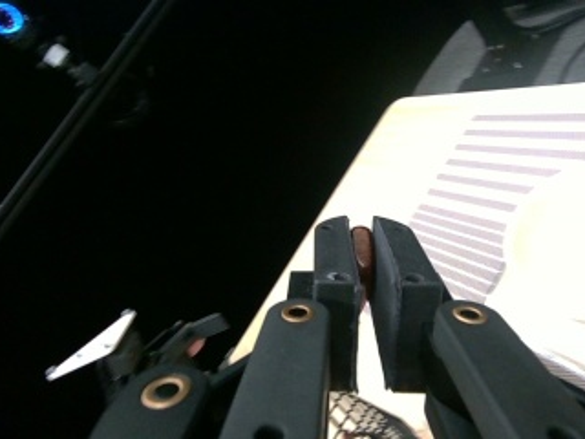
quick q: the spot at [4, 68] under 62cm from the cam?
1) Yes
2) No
2)
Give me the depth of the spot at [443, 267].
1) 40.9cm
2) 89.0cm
1)
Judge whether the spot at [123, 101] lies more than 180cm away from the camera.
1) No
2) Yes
1)
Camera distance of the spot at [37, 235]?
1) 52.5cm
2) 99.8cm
2)
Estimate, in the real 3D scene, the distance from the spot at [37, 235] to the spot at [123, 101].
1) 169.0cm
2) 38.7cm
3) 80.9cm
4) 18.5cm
2)
